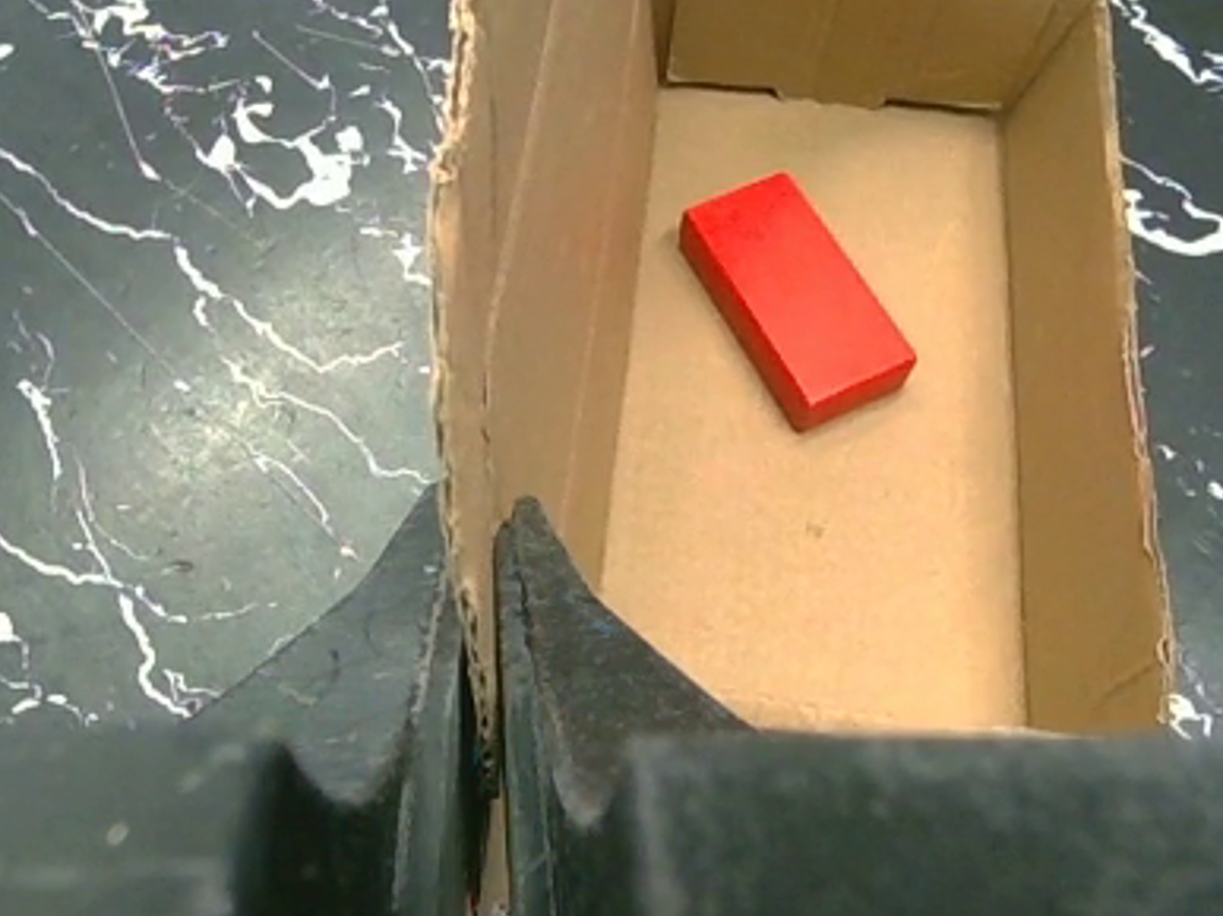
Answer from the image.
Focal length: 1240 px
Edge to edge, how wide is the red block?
3.1 cm
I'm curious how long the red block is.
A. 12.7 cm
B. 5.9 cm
B
